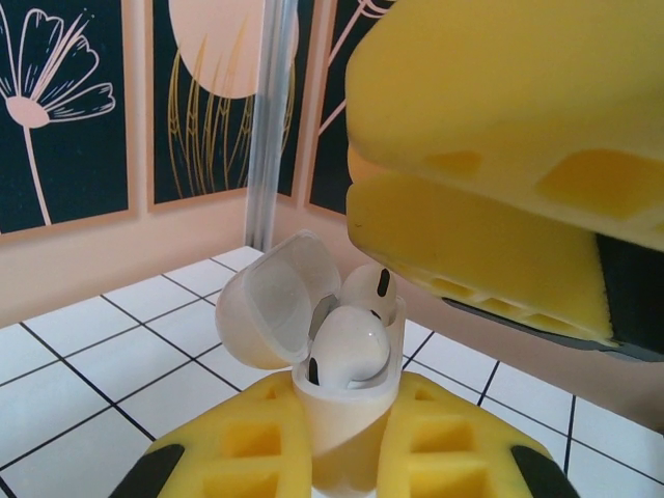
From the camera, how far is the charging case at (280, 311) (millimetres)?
81mm.

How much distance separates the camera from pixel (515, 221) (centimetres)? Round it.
9cm.

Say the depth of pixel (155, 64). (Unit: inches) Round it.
22in.

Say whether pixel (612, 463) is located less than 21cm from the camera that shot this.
No.

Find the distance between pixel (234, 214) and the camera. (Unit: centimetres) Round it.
79cm.

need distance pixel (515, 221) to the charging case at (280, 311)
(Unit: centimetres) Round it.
6cm.

